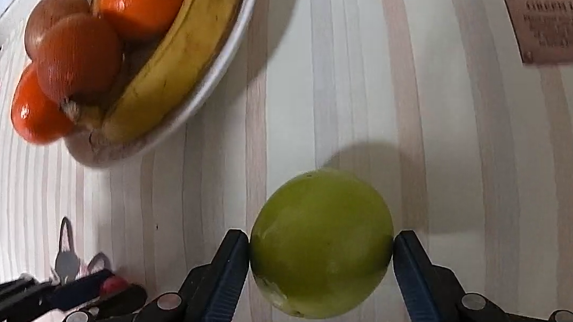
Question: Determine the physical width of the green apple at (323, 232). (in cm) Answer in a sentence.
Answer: My estimate is 4.8 cm.

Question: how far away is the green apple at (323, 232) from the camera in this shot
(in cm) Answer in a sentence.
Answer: It's about 10.0 cm away.

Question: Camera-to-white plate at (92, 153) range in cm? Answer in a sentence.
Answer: I'd estimate 18.8 cm.

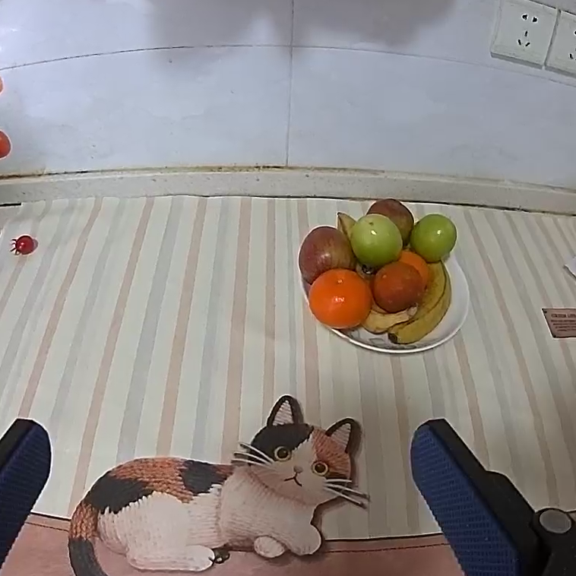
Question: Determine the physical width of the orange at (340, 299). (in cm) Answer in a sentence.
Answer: My estimate is 6.5 cm.

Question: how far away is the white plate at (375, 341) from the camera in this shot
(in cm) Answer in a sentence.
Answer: It's about 48.6 cm away.

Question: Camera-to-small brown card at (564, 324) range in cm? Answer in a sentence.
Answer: I'd estimate 50.0 cm.

